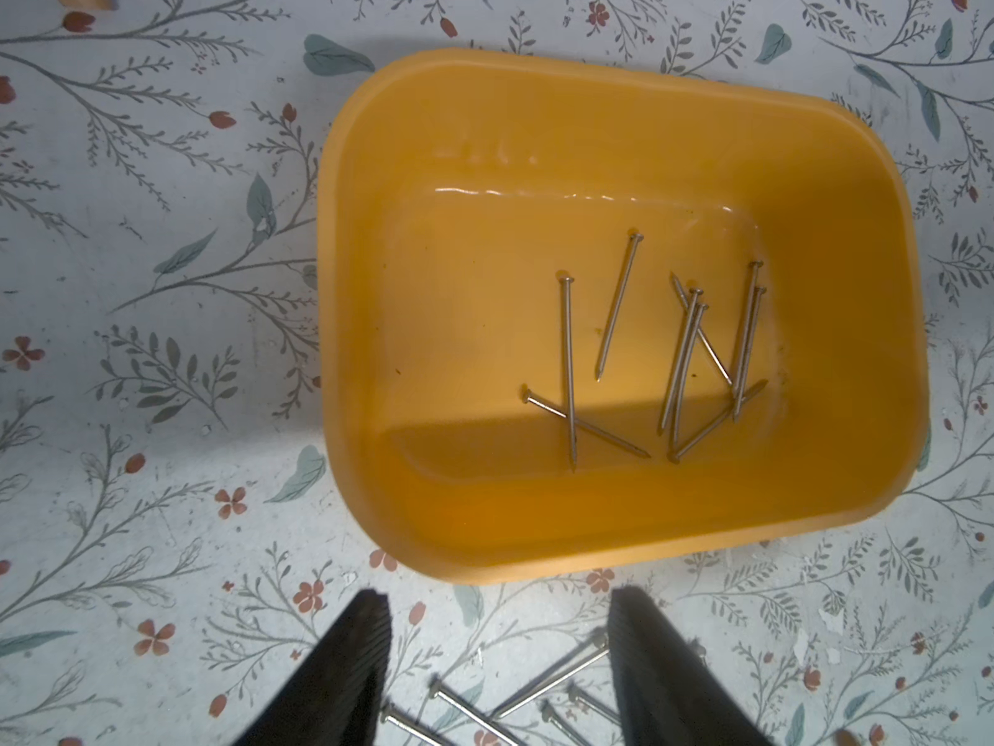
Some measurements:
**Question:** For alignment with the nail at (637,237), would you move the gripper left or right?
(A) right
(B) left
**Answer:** A

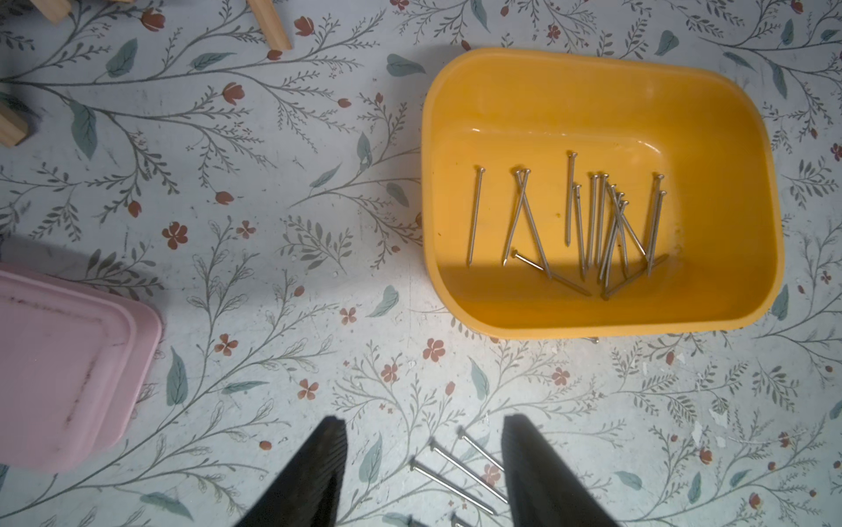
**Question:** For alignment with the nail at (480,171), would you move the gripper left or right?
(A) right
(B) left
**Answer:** A

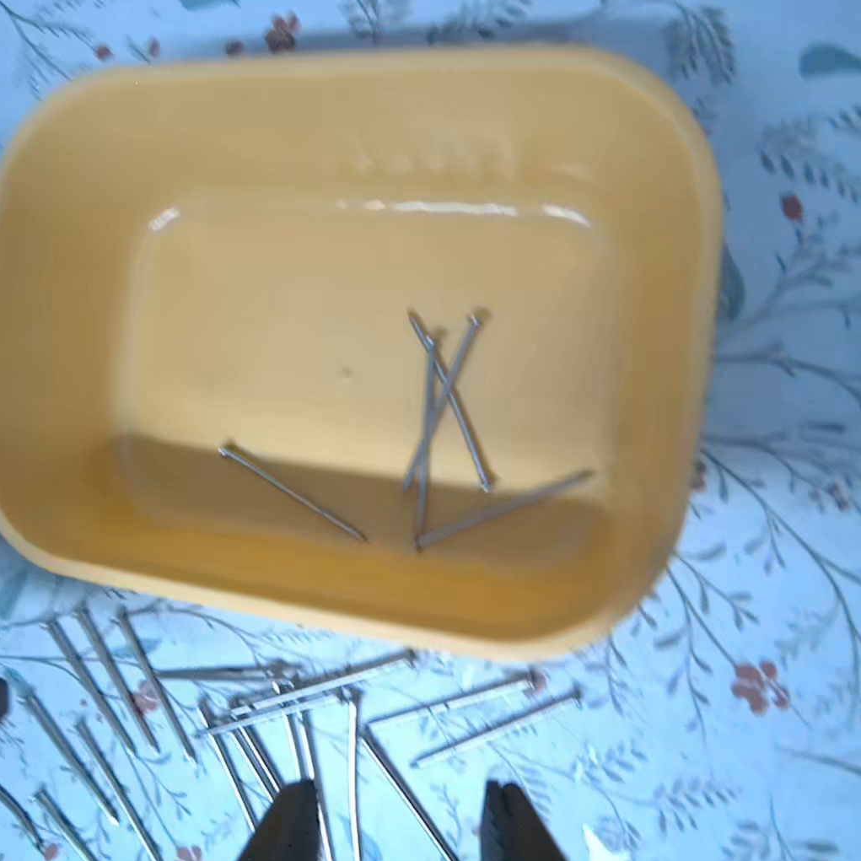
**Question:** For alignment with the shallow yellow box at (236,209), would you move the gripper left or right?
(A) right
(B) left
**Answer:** B

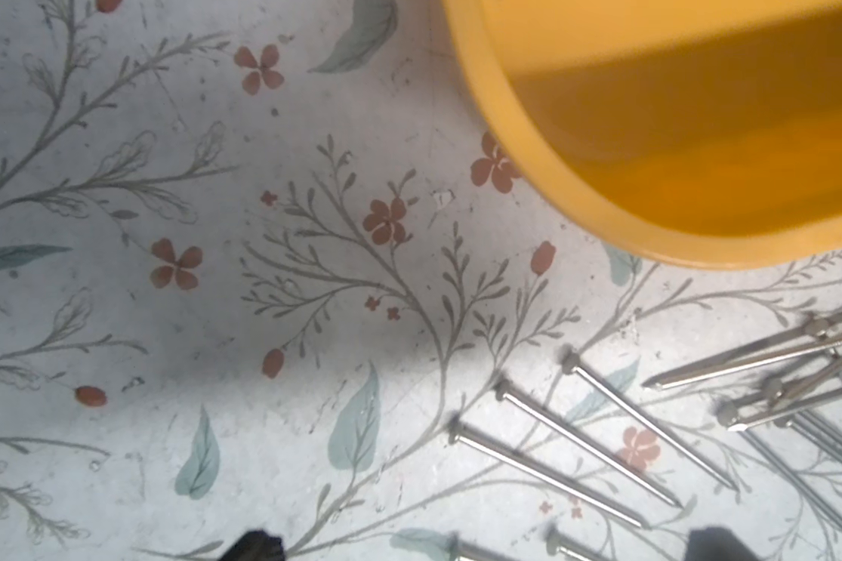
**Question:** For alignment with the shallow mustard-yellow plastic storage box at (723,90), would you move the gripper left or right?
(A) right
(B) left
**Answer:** A

